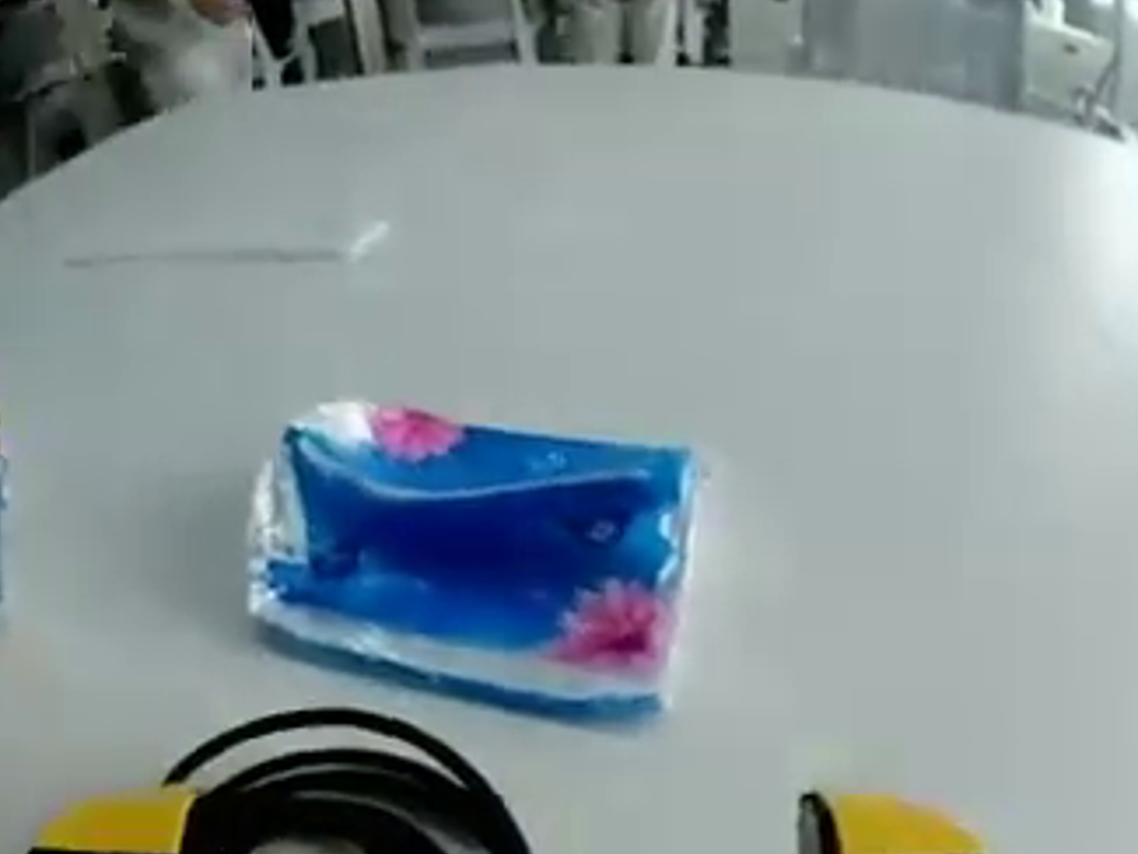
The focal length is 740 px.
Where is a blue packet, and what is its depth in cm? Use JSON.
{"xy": [474, 561], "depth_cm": 22.6}
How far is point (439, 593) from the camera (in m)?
0.226
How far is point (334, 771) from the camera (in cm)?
18.3
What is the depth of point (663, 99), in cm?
67.1
